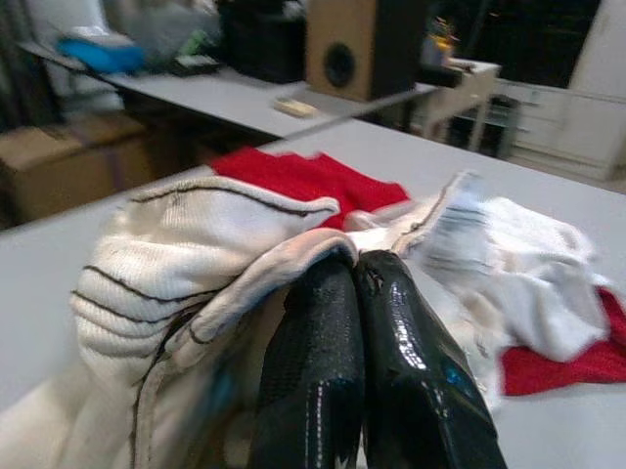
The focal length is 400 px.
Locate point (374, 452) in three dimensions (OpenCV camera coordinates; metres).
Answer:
(0.009, 0.033, 0.061)

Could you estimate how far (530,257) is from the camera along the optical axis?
36.8 cm

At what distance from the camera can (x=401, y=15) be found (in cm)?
95.4

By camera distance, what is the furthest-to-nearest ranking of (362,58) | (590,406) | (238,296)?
(362,58) → (590,406) → (238,296)

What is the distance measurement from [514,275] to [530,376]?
0.281ft

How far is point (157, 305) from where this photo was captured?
2.98 inches

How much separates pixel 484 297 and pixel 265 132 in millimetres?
624

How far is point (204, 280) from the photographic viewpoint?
0.252 ft

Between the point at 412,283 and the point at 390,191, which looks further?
the point at 390,191

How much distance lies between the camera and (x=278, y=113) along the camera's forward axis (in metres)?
0.911

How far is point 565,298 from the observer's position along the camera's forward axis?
0.368 m

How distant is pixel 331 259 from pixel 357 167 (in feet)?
2.060

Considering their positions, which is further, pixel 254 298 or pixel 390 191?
pixel 390 191

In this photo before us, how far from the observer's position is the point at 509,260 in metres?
0.368

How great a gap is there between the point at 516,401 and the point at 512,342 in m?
0.052

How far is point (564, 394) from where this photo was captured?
32.6 centimetres

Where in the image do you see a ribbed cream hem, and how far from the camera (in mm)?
(197, 254), 76 mm

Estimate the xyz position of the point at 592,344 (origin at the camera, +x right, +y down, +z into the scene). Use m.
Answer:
(0.252, 0.097, 0.361)
